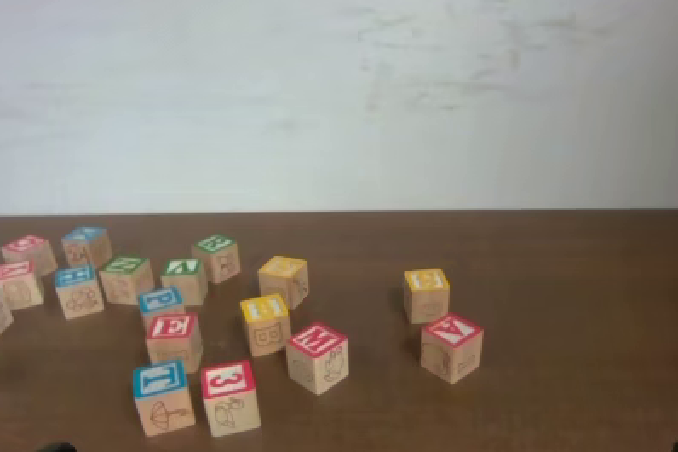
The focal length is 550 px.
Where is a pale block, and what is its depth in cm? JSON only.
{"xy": [450, 335], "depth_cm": 36.6}
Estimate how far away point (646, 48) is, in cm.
53.6
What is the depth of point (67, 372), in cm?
39.1
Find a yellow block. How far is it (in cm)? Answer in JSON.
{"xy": [264, 309], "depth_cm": 39.9}
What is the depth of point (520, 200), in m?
0.621
